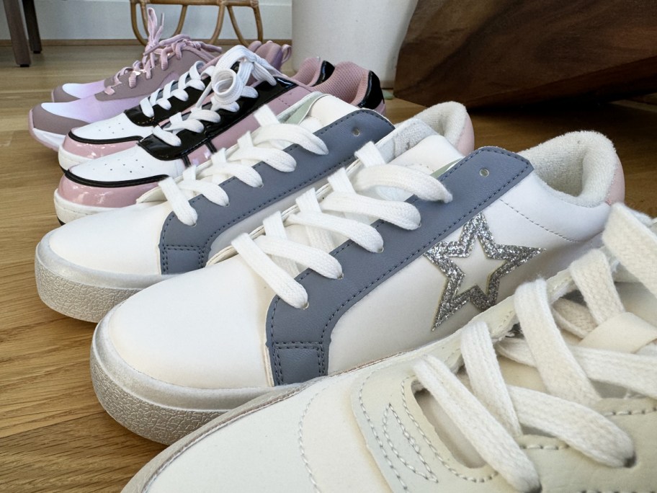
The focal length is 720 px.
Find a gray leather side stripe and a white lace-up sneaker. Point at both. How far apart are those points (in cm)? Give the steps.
Gray leather side stripe: pixel (372, 268), depth ≈ 28.8 cm
White lace-up sneaker: pixel (354, 272), depth ≈ 28.7 cm
Gap in the image plane ≈ 0.7 cm
Depth gap = 28.8 - 28.7 = 0.1 cm
Distance = √(gap in the image plane² + depth gap²) = √(0.7² + 0.1²) = 0.7 cm
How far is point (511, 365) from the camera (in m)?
0.242
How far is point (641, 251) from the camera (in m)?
0.233
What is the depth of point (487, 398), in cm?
22.8
